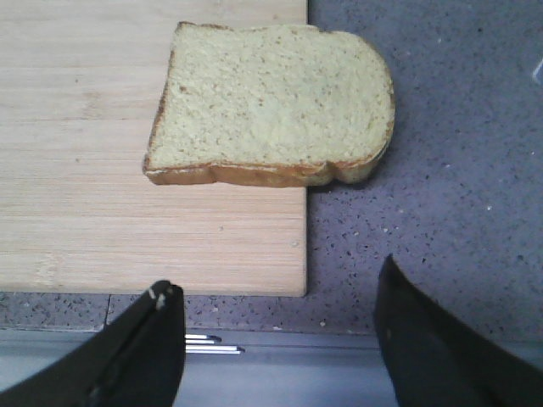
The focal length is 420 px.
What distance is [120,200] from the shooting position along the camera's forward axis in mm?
250

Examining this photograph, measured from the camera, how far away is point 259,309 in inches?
9.22

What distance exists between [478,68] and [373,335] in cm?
19.7

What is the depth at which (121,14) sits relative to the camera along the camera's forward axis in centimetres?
31.5

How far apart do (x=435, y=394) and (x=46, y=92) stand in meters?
0.297

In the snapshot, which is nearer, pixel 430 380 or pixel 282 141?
pixel 430 380

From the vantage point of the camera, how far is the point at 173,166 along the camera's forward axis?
0.779 ft

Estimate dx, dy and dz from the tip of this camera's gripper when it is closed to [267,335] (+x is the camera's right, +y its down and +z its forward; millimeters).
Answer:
(-4, 45, 111)

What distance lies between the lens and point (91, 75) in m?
0.292

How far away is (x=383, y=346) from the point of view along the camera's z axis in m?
0.110

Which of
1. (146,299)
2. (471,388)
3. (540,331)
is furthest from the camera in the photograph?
(540,331)

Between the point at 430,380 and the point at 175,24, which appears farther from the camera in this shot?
the point at 175,24

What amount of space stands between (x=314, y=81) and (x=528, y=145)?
14.0 centimetres

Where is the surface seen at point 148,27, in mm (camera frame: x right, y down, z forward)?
(-88, -122, 308)

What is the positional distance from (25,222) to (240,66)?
0.160m

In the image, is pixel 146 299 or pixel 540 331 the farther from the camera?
pixel 540 331

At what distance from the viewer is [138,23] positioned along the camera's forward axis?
31.0 cm

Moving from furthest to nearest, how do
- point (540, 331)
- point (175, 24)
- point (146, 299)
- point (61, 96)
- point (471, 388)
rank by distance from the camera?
point (175, 24) → point (61, 96) → point (540, 331) → point (146, 299) → point (471, 388)

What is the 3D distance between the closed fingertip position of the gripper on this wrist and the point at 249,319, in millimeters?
122

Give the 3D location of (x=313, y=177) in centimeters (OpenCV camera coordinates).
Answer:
(2.5, -0.9, 23.4)

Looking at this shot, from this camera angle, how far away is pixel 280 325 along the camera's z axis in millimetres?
229

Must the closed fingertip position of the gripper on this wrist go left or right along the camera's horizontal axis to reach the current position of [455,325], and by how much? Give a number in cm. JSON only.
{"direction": "right", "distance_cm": 3.5}

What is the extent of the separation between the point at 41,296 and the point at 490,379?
249 mm

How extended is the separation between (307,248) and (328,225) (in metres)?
0.019

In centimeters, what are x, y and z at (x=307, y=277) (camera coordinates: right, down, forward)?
(2.2, 4.8, 23.8)

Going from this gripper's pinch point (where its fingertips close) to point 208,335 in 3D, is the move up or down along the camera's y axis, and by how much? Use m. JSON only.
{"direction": "down", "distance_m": 0.046}

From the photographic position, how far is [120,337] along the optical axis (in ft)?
0.275
